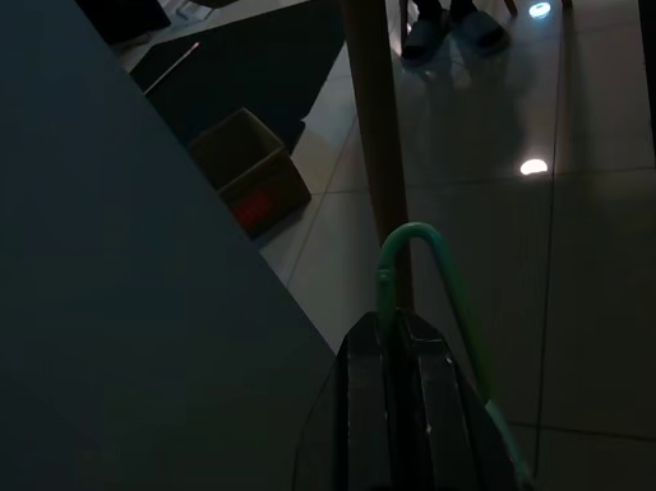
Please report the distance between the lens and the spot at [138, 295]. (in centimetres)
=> 46.2 centimetres from the camera.
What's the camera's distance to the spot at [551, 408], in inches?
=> The depth is 31.8 inches.
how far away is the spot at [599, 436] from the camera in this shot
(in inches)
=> 30.1 inches from the camera.
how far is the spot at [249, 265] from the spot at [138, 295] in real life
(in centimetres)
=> It comes to 16.7 centimetres.
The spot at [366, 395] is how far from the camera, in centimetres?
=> Roughly 7.8 centimetres.
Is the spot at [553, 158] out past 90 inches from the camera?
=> No
